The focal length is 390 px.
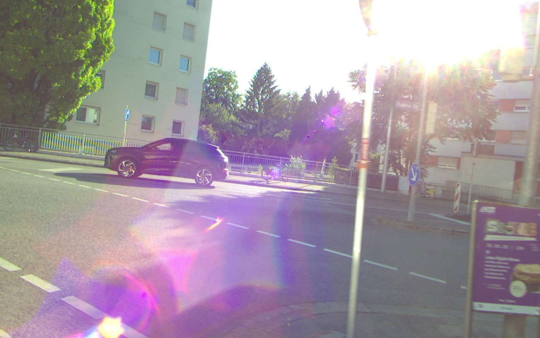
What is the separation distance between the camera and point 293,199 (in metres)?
13.8

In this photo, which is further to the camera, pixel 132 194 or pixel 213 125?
pixel 213 125

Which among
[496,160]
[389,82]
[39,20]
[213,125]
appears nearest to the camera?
[39,20]

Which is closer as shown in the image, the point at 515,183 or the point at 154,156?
the point at 154,156

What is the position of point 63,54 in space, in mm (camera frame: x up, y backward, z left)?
(5399, -19435, 10109)

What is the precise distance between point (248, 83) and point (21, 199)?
6254 centimetres

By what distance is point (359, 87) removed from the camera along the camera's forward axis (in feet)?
83.0

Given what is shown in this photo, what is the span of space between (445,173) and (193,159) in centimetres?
3132

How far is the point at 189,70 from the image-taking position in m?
34.9

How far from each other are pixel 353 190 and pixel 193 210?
1582cm

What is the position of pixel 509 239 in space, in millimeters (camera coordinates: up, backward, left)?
(-567, -3156, -1993)

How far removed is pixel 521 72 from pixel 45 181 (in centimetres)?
1079

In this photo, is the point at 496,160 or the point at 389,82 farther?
the point at 496,160

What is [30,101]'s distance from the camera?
21126 millimetres

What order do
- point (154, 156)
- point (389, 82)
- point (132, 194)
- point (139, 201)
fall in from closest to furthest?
point (139, 201), point (132, 194), point (154, 156), point (389, 82)

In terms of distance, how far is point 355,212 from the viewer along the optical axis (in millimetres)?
11861

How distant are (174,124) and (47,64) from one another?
14.8 meters

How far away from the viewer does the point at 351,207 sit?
1392cm

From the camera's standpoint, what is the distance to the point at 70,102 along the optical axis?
21.9 m

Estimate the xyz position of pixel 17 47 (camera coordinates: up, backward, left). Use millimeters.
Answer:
(5534, -18923, 11930)

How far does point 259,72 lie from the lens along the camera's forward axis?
67.6 metres

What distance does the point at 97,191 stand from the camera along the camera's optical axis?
9.70m

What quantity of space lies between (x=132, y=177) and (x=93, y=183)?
10.0 feet
